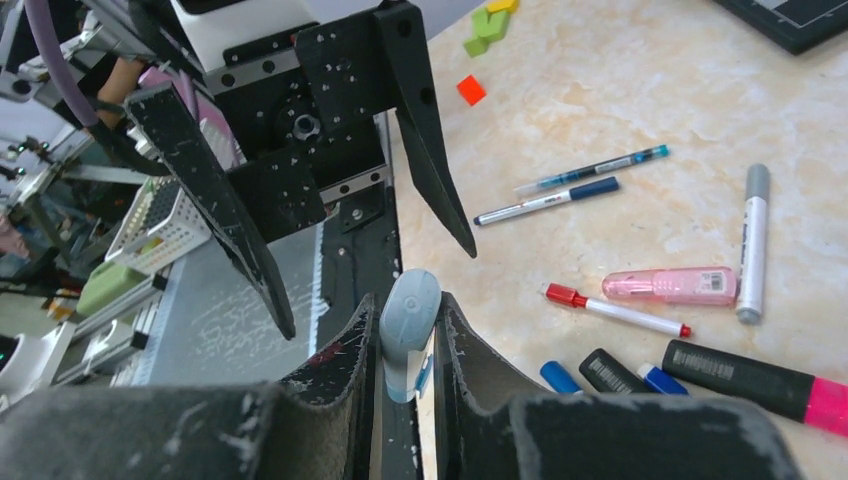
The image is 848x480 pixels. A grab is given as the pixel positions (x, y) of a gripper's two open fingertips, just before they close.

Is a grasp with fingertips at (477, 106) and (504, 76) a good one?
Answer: No

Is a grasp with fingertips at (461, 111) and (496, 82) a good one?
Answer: No

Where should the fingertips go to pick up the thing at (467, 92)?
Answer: [[459, 107], [483, 77]]

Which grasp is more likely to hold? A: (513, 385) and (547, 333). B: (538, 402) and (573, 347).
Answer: B

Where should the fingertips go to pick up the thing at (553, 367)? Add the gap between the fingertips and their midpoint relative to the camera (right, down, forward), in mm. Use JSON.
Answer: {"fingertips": [[553, 404], [560, 345]], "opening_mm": 45, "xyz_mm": [100, 99, 324]}

